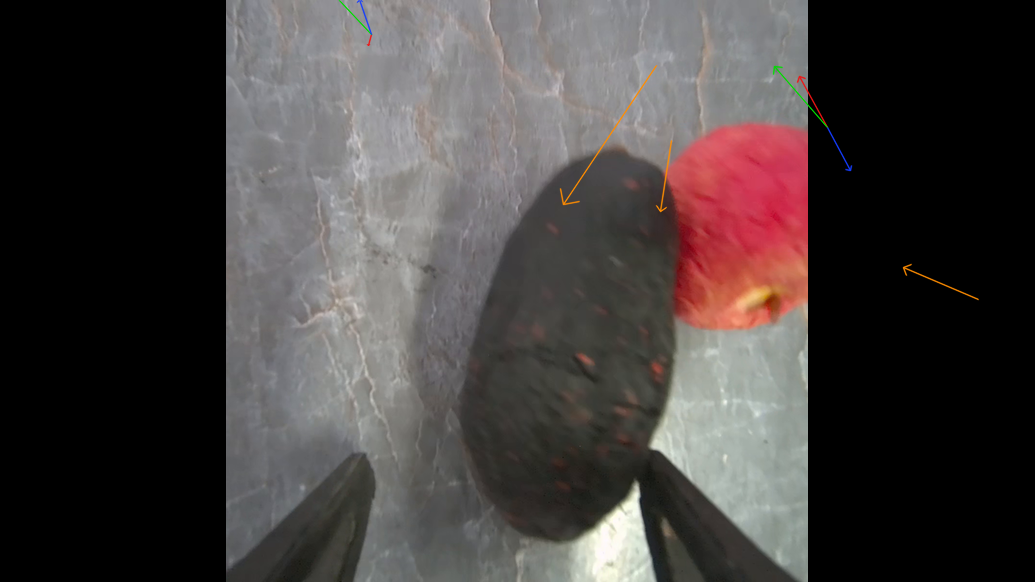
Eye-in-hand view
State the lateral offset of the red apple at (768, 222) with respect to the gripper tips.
right 7.1 centimetres
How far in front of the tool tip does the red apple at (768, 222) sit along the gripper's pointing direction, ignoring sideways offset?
2.0 centimetres
